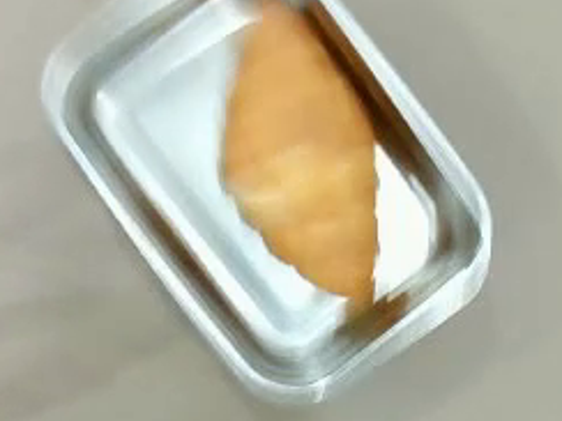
**The croissant at pixel <300, 139> less wide than 8 centimetres?**
yes

**Looking at this picture, how long is the croissant at pixel <300, 139>?**
about 11.6 centimetres

**How far away does the croissant at pixel <300, 139> sit from the point where this was shot?**
about 35.4 centimetres

